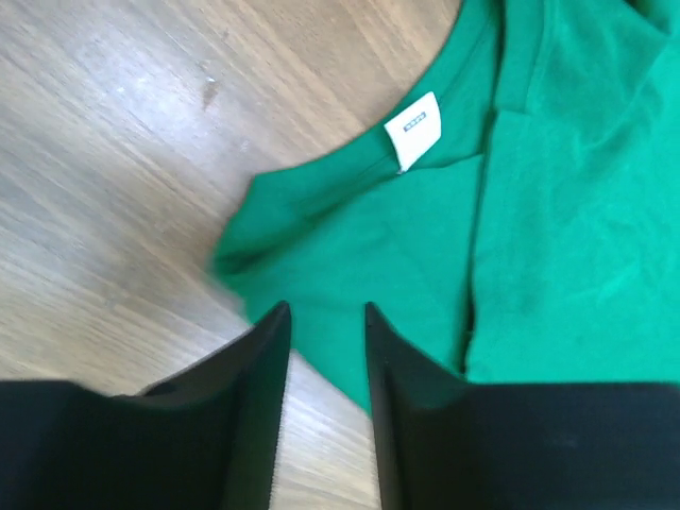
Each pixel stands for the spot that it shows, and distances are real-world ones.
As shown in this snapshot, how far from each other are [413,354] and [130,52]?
0.535 ft

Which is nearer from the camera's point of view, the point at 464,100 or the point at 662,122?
the point at 464,100

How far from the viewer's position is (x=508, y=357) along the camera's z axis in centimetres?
27.8

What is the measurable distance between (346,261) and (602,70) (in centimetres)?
20.4

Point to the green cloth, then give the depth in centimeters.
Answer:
[553,213], 26.9 centimeters

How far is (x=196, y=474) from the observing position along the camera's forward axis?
62 millimetres

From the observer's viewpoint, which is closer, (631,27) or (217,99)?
(217,99)

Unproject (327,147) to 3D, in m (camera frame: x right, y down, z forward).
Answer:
(-0.007, -0.056, 0.208)

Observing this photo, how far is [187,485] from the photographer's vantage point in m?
0.062

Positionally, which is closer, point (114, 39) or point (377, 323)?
point (377, 323)

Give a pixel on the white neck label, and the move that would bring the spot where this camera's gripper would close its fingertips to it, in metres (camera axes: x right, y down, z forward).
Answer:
[412,130], offset (0.042, -0.084, 0.060)

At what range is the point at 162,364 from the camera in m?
0.195

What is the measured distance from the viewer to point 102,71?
6.46 inches

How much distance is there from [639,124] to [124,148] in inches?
12.62

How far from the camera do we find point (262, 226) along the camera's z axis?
0.657ft

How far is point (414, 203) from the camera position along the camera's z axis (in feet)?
0.737

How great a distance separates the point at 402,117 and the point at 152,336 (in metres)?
0.158

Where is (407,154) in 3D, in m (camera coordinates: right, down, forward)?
(0.033, -0.054, 0.214)

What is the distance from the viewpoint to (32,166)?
0.528ft
